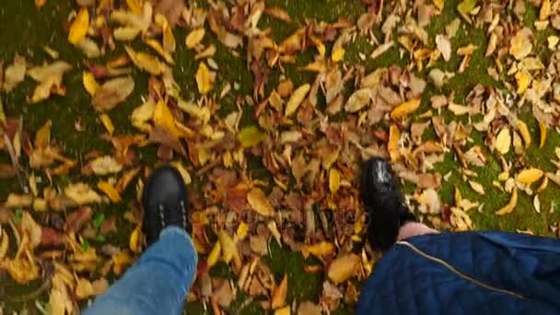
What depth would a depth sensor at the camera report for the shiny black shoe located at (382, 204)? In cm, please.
208cm.
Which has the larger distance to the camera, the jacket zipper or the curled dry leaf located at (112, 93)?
The curled dry leaf.
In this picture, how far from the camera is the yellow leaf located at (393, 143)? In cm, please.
214cm.
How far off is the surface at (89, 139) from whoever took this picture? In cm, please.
199cm.
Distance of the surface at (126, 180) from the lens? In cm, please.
200cm.
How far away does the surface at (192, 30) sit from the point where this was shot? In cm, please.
206cm.
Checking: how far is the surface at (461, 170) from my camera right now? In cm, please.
218cm.
